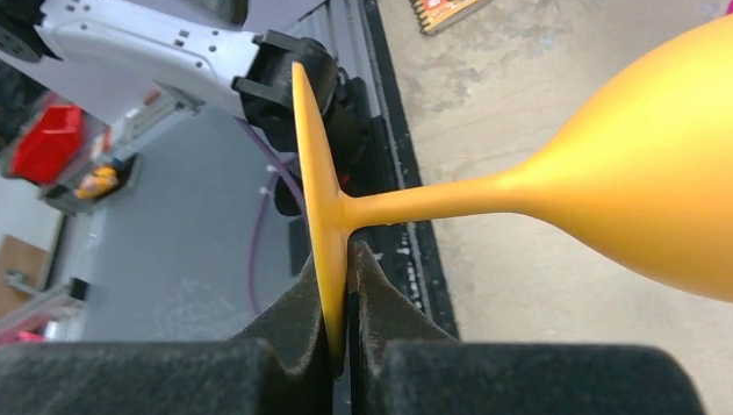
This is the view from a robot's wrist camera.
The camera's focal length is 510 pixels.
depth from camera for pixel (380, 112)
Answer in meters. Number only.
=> 0.542
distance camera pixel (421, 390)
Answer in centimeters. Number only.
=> 3.3
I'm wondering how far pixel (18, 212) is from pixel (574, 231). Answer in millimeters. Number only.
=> 3179
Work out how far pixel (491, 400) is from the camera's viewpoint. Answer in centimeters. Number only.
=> 3.2
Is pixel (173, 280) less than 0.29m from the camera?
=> no
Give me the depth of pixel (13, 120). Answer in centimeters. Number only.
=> 143.2
